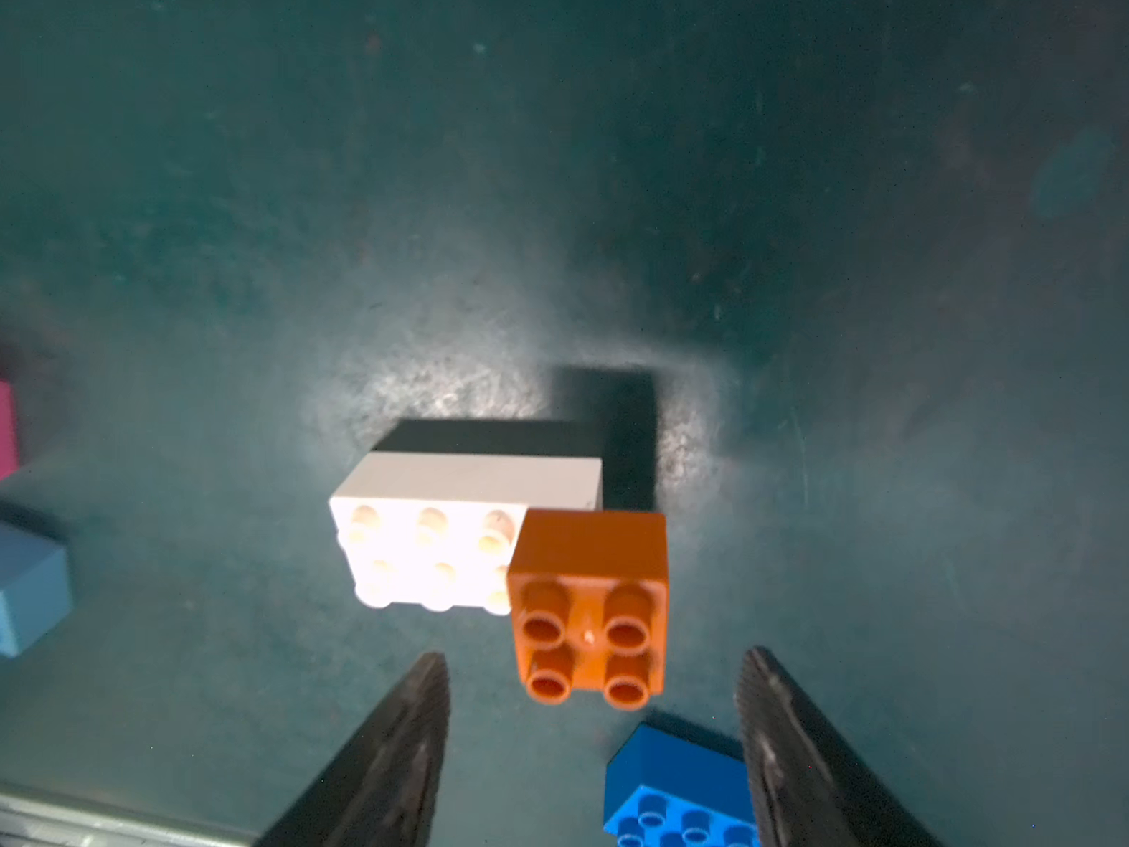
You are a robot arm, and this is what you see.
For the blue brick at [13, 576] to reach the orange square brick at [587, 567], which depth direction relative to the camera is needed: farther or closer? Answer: closer
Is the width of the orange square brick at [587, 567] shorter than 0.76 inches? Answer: Nope.
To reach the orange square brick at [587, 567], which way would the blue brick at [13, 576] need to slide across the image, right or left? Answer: right
